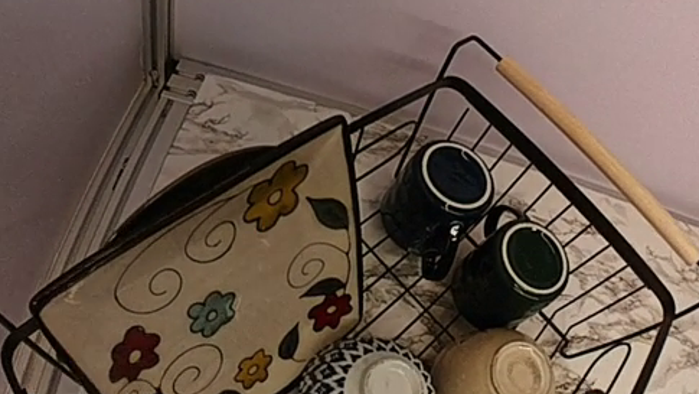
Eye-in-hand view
Input: Of right or left, which half of the picture lacks the part of the flowered square plate near x=208, y=308?
Output: right
Input: Would panning the wrist camera slightly right bring the beige bowl near x=493, y=380 nearer the image centre?
Output: yes
